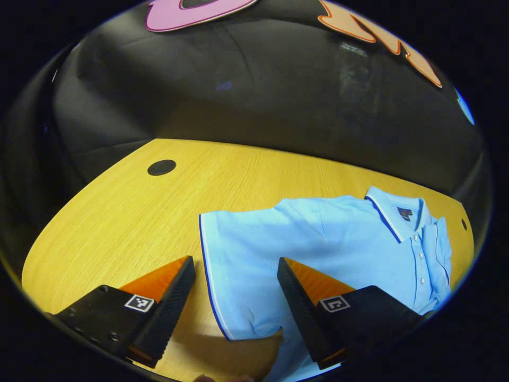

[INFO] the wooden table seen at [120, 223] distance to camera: 0.145 meters.
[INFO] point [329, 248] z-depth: 0.149 meters.
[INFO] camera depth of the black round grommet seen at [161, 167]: 0.240 meters.
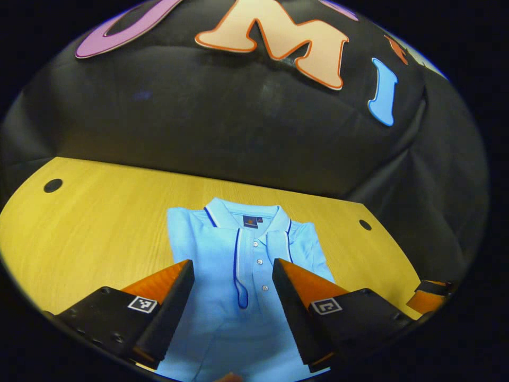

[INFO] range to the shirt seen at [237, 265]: 0.190 meters.
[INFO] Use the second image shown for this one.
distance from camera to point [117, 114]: 0.213 meters.
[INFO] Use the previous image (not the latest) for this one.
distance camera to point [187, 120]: 0.295 meters.
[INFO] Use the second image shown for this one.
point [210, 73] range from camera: 0.219 meters.
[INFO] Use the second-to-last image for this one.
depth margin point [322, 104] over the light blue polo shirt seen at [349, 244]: 0.079 meters.
